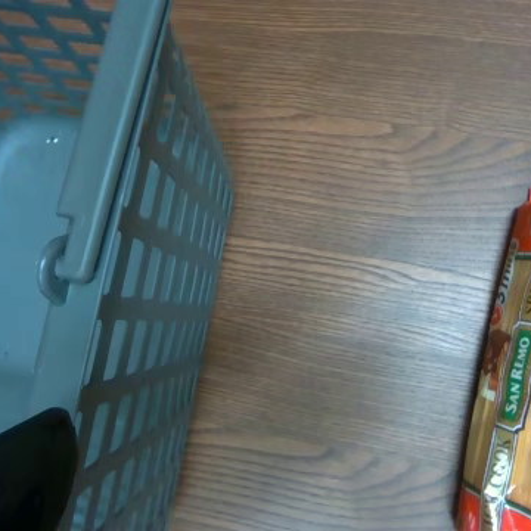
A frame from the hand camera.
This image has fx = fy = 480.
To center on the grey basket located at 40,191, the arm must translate left.
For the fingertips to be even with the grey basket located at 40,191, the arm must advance 35.8 cm.
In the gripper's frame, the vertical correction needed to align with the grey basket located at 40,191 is 5.9 cm down.
